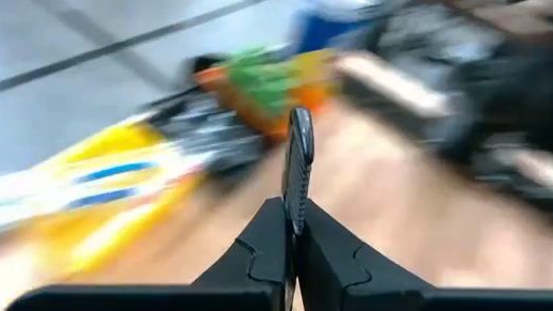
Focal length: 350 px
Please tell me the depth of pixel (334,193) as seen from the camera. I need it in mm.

494

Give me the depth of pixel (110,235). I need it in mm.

323

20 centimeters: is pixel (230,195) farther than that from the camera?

Yes.

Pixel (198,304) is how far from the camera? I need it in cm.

3

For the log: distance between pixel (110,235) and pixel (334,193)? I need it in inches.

12

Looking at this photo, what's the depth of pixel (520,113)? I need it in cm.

52

